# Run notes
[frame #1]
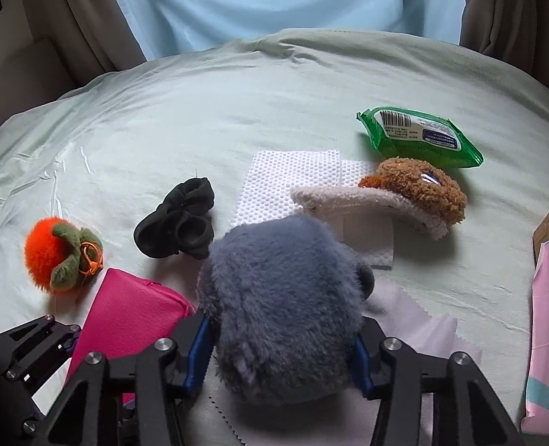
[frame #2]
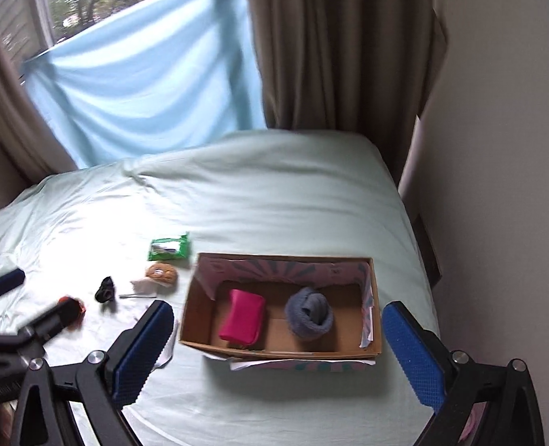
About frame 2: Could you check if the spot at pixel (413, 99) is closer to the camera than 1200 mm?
Yes
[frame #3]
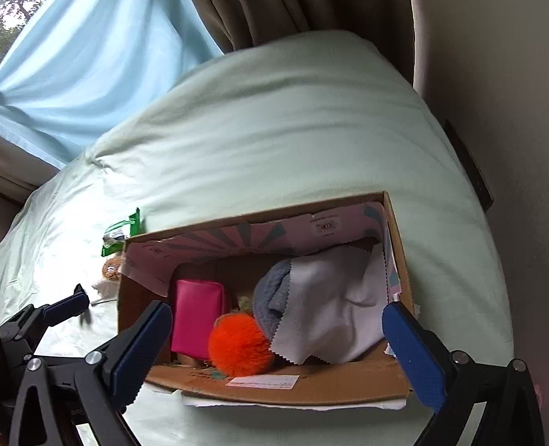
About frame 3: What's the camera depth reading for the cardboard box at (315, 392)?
Estimated at 156 mm.
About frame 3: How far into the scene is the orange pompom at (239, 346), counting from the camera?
Looks like 210 mm.
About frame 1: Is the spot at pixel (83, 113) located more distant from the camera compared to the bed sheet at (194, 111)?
Yes
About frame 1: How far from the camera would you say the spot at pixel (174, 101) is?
337 mm or so.
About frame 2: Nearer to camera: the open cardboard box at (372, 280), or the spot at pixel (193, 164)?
The open cardboard box at (372, 280) is in front.
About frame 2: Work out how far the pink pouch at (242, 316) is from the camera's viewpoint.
That's 391 mm.
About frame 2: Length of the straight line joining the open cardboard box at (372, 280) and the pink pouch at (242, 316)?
The distance is about 219 mm.
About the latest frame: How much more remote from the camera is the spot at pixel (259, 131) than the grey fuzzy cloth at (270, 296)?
The spot at pixel (259, 131) is farther by 173 mm.
